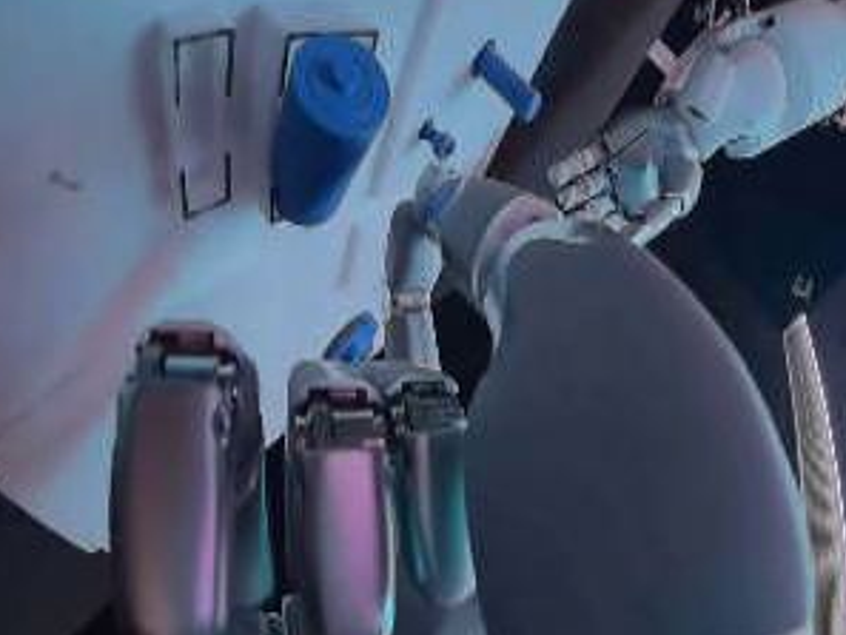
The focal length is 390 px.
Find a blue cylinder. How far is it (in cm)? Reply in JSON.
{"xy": [337, 98], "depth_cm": 11.7}
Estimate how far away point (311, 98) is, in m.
0.111
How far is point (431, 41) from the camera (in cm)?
18.5
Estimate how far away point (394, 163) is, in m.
0.237
